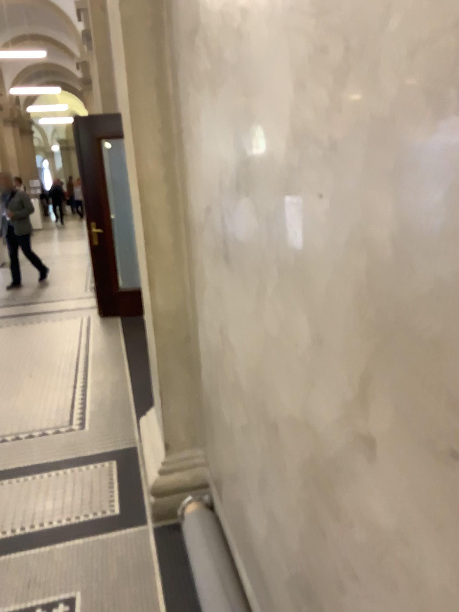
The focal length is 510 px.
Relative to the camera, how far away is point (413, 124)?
21.1 inches

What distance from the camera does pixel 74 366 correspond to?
4.34 m

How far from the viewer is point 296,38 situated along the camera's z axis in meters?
0.80

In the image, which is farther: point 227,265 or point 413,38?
point 227,265

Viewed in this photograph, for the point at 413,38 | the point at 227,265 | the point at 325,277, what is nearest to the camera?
the point at 413,38

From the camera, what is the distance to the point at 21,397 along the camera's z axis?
376 centimetres

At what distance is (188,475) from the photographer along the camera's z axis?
90.7 inches

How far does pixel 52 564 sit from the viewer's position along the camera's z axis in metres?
2.08

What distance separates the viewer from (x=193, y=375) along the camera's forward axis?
223 cm

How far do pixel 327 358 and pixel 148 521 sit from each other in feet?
5.86

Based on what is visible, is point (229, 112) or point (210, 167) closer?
point (229, 112)

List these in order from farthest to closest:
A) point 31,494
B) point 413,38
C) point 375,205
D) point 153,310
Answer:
point 31,494
point 153,310
point 375,205
point 413,38

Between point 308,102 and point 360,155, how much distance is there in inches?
7.3

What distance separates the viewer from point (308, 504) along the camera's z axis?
99cm

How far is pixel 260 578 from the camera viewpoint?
1.46m

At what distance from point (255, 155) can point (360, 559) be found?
77 cm

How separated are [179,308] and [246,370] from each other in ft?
2.92

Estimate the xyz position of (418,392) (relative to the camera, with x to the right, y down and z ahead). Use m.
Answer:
(0.22, 0.10, 0.58)

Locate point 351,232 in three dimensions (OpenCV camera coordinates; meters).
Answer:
(0.17, -0.10, 0.69)

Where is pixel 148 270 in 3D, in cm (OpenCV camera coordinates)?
(-34, -14, 210)

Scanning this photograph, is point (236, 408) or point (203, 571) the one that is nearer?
point (236, 408)

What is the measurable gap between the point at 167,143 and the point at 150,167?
12 centimetres

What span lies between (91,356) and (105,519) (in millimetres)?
2358
